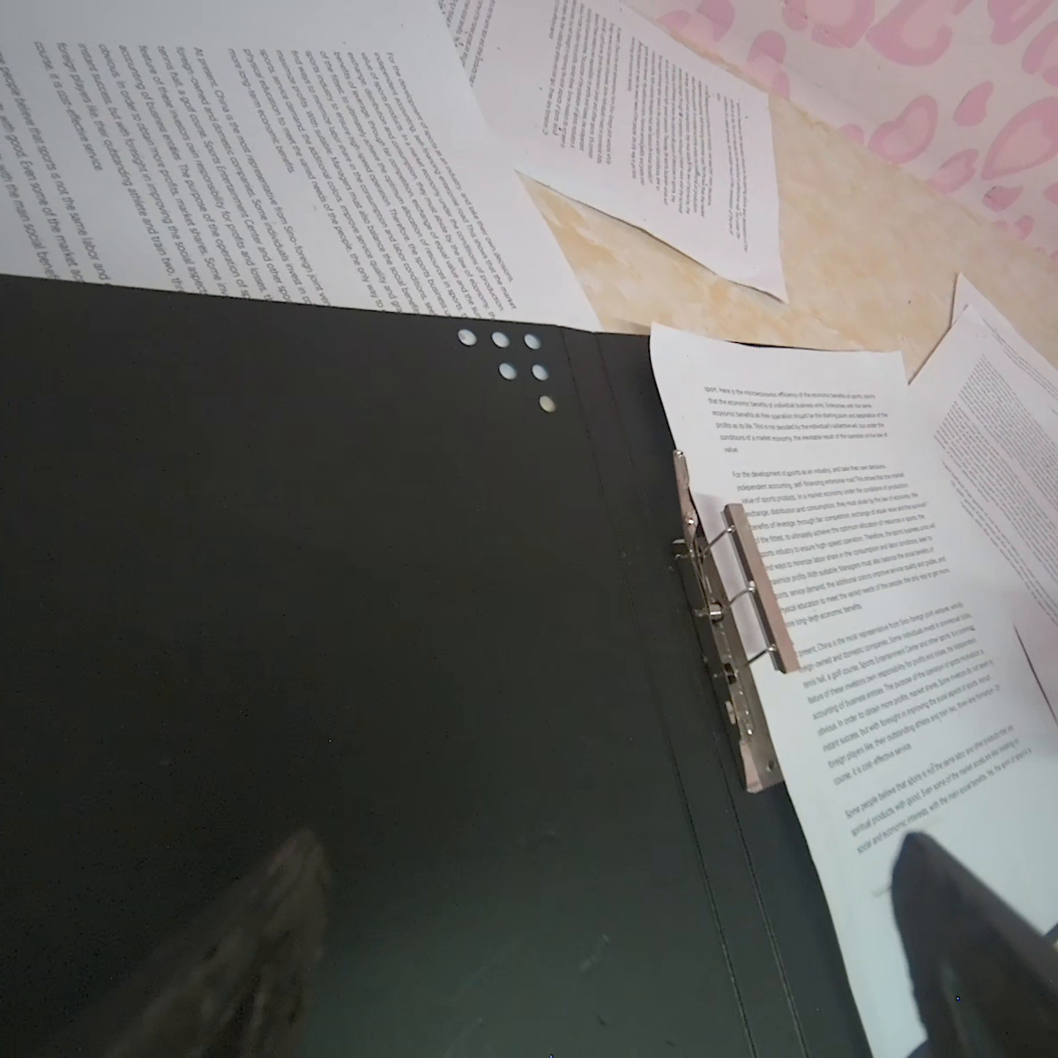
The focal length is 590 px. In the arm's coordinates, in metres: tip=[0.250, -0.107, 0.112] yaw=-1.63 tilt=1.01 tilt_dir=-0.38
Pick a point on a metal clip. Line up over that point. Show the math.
Metal clip: pixel (698, 570)
Where the gripper would land: (443, 863)
Offset right in the image ≈ 0.095 m
Offset up in the image ≈ 0.101 m
Image right, in the arm's axes = (cos(yaw), sin(yaw)) = (cos(-1.63), sin(-1.63)) = (-0.059, -0.998)
Image up, in the arm's axes = (-sin(yaw), cos(yaw)) = (0.998, -0.059)
Move = offset right × image right + offset up × image up = 0.095 × (-0.059, -0.998) + 0.101 × (0.998, -0.059) = (0.095, -0.101) m
Target = tip + move = (0.250, -0.107) + (0.095, -0.101) = (0.345, -0.208) m
Length of the move = √(0.095² + (-0.101)²) = 0.139 m
Lined up already (within 0.02 m)? 0.139 ≥ 0.02, so no
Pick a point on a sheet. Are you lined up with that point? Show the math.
Sheet: pixel (916, 740)
Where the gripper would land: (443, 863)
Offset right in the image ≈ 0.219 m
Offset up in the image ≈ 0.045 m
Image right, in the arm's axes = (cos(yaw), sin(yaw)) = (cos(-1.63), sin(-1.63)) = (-0.059, -0.998)
Image up, in the arm's axes = (-sin(yaw), cos(yaw)) = (0.998, -0.059)
Move = offset right × image right + offset up × image up = 0.219 × (-0.059, -0.998) + 0.045 × (0.998, -0.059) = (0.032, -0.221) m
Target = tip + move = (0.250, -0.107) + (0.032, -0.221) = (0.282, -0.328) m
Length of the move = √(0.032² + (-0.221)²) = 0.223 m
Lined up (within 0.02 m)? 0.223 ≥ 0.02, so no
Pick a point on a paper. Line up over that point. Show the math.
Paper: pixel (628, 122)
Where the gripper would land: (443, 863)
Offset right in the image ≈ 0.069 m
Offset up in the image ≈ 0.376 m
Image right, in the arm's axes = (cos(yaw), sin(yaw)) = (cos(-1.63), sin(-1.63)) = (-0.059, -0.998)
Image up, in the arm's axes = (-sin(yaw), cos(yaw)) = (0.998, -0.059)
Move = offset right × image right + offset up × image up = 0.069 × (-0.059, -0.998) + 0.376 × (0.998, -0.059) = (0.371, -0.091) m
Target = tip + move = (0.250, -0.107) + (0.371, -0.091) = (0.621, -0.198) m
Length of the move = √(0.371² + (-0.091)²) = 0.382 m
Lined up already (within 0.02 m)? 0.382 ≥ 0.02, so no
